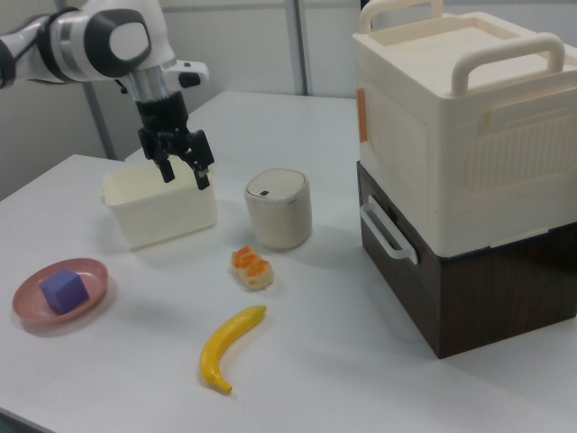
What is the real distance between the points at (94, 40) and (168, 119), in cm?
18.2
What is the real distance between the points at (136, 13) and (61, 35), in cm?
10.7
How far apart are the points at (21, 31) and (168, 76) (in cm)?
20.6
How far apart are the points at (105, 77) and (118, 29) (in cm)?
6.7
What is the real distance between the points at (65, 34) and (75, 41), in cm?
2.1
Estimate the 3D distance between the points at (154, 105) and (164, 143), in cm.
8.3
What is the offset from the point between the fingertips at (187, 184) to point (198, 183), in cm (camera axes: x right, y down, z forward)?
2.8, 0.1, -4.3
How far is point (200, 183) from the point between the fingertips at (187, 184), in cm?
5.1
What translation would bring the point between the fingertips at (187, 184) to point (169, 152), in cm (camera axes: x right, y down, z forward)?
-2.4, -5.3, -3.8
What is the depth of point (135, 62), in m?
0.772
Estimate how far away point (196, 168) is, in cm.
90.1
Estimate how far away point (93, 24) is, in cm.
71.4
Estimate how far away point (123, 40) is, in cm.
74.1
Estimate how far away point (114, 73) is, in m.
0.754
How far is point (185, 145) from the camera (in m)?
0.908
